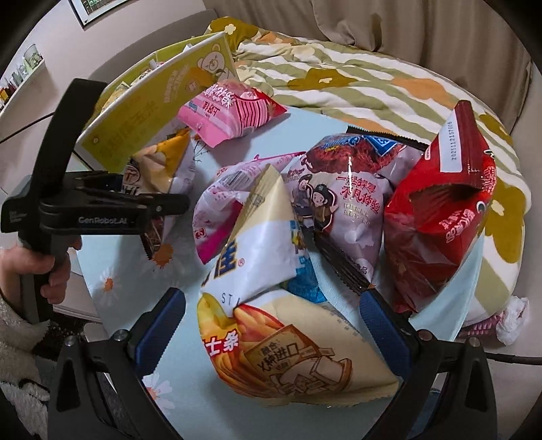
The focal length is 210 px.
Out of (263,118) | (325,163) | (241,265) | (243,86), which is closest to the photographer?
(241,265)

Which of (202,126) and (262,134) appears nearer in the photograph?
(202,126)

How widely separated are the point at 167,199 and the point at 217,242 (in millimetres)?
53

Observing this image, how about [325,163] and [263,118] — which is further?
[263,118]

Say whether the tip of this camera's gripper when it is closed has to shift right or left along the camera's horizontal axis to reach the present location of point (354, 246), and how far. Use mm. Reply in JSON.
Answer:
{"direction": "right", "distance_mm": 43}

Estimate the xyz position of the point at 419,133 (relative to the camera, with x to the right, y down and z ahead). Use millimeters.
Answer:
(395, -259, 404)

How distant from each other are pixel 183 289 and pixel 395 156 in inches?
7.74

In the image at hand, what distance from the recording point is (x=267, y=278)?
0.295ft

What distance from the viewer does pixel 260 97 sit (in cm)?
20.7

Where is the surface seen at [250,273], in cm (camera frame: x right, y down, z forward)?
(-0.9, 1.8, 8.8)

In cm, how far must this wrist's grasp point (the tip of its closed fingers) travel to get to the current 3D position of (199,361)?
9.4

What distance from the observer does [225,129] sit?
0.191 meters

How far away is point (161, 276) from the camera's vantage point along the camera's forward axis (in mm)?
181

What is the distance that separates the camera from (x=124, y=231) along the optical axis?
11.7cm

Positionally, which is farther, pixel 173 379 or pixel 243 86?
pixel 243 86

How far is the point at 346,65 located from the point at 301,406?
0.989 m

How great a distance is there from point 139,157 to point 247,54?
1.048 metres

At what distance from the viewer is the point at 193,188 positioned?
21.9 centimetres

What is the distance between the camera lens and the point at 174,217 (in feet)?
0.543

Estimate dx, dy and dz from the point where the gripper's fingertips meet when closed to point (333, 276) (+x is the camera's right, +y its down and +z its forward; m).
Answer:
(0.046, -0.002, 0.022)

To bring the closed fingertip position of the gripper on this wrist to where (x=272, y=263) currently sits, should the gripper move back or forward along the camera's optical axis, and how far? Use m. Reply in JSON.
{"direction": "back", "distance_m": 0.036}

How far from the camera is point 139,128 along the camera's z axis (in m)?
0.211

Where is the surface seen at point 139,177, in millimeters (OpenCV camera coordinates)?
(-111, -44, 144)

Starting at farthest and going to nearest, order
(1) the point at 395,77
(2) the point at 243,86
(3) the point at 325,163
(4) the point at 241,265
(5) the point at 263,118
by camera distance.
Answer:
(1) the point at 395,77
(5) the point at 263,118
(2) the point at 243,86
(3) the point at 325,163
(4) the point at 241,265

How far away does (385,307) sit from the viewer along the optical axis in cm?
8.2

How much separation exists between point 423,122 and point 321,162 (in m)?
0.568

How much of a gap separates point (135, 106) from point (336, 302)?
1.009 feet
